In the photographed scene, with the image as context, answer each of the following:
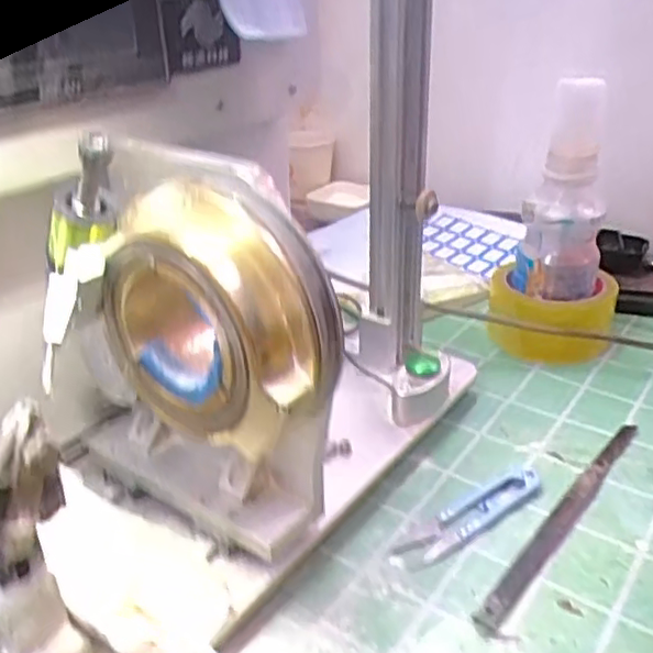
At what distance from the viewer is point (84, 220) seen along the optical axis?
30.4cm

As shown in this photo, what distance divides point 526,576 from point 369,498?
9.8 centimetres

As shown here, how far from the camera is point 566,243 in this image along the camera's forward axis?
0.530m

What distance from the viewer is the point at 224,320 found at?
0.271 meters

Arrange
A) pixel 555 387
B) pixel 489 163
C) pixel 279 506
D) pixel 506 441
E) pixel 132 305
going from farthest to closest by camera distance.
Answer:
pixel 489 163, pixel 555 387, pixel 506 441, pixel 279 506, pixel 132 305

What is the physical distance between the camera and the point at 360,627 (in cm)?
34.0

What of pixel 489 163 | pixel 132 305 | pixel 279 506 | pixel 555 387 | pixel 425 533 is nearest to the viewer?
pixel 132 305

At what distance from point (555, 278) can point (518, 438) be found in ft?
0.455

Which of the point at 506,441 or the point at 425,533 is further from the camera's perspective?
the point at 506,441

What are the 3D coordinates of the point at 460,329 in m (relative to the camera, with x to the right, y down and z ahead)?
(0.111, 0.002, 0.579)

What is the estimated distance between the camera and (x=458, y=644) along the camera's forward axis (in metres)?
0.330

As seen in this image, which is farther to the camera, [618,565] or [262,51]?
[262,51]

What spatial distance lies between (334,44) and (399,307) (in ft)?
1.523

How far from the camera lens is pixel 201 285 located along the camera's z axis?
0.881ft

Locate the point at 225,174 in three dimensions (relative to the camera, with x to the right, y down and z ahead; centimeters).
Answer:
(-4.2, -6.4, 29.3)

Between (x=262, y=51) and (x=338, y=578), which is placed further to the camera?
(x=262, y=51)

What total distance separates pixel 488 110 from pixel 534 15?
218mm

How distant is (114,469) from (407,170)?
0.833ft

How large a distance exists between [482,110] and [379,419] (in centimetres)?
61.5

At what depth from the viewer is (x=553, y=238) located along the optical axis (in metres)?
0.526

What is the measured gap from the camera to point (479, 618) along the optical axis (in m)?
0.339

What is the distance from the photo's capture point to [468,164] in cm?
106.5

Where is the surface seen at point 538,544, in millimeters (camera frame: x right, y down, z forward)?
(115, 118, 378)
